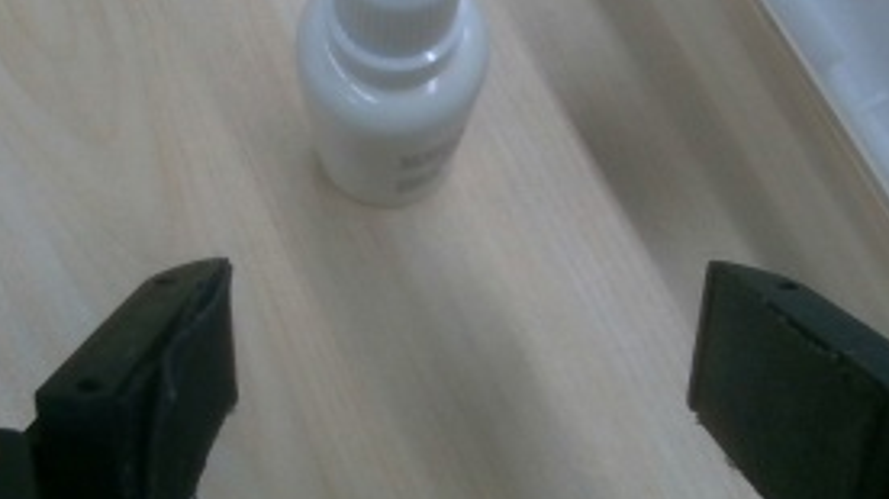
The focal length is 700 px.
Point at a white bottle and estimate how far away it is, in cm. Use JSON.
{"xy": [391, 40], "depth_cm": 9.3}
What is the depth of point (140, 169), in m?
0.155
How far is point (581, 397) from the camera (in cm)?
15.1
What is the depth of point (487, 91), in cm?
16.1
